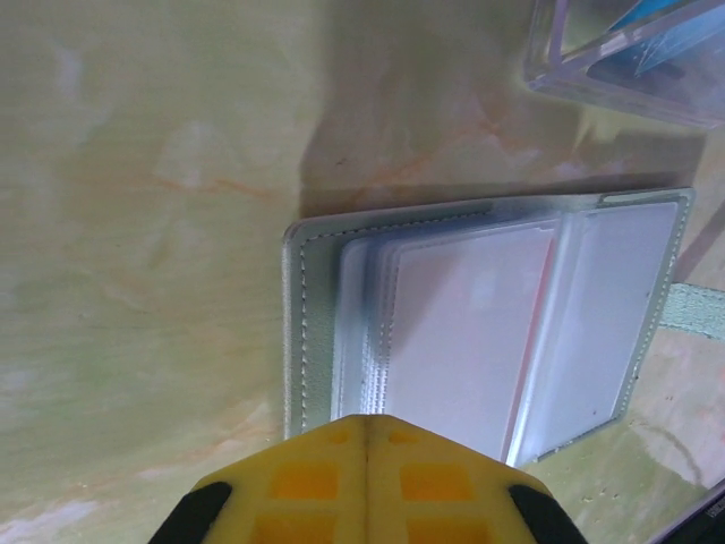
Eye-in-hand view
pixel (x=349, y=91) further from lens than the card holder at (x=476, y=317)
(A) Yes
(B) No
B
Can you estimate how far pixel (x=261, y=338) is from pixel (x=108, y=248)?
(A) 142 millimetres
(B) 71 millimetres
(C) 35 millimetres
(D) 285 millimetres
C
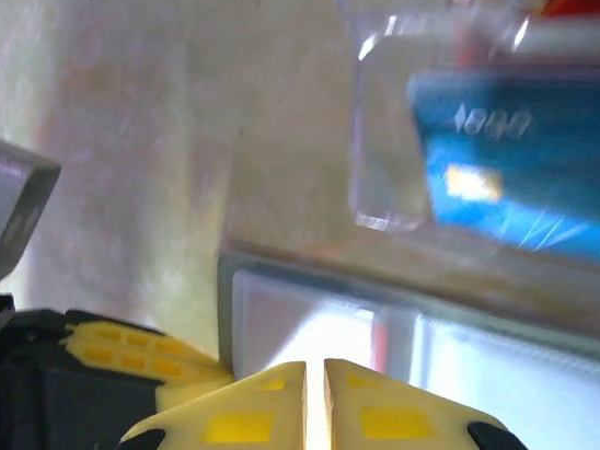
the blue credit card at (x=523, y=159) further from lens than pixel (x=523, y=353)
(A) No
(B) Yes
A
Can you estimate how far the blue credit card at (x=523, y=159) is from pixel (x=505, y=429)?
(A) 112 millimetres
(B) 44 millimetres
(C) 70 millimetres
B
